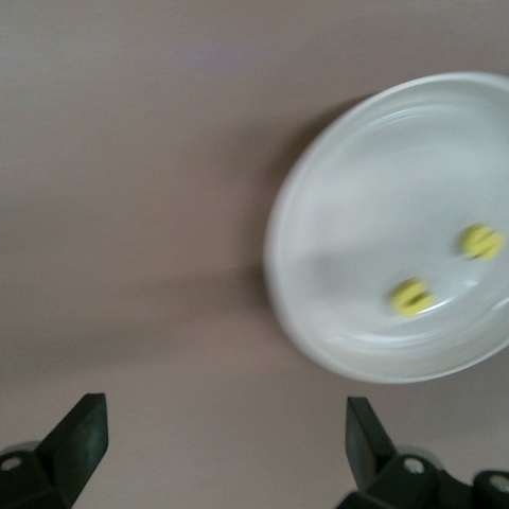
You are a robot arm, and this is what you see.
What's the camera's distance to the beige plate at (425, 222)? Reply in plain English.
The beige plate at (425, 222) sits about 26.2 cm away.
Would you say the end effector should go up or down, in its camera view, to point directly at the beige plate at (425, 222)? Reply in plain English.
It has to go up to point at the beige plate at (425, 222).
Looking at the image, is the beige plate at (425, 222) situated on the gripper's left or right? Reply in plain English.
Looks like right.
